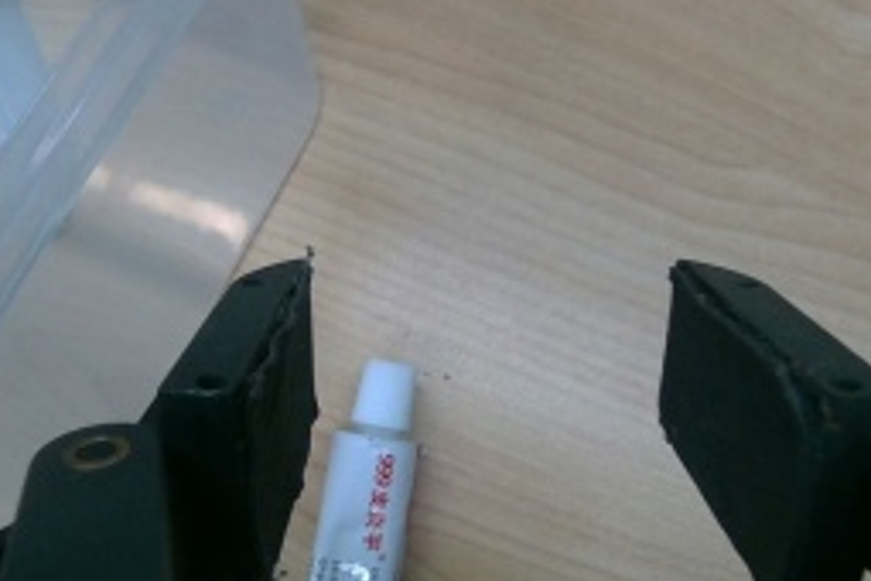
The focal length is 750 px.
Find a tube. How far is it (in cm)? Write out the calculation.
Position in the image: (360, 541)
Edge pixels: (319, 514), (406, 532)
Apparent size = sqrt((406 - 319)^2 + (532 - 514)^2) = 89 px
True size ≈ 2.1 cm
Distance from the camera = focal length * true size / apparent size = 750 * 2.1 / 89 = 17.7 cm
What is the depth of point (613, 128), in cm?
21.6
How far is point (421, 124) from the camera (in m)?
0.219
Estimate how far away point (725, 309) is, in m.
0.088
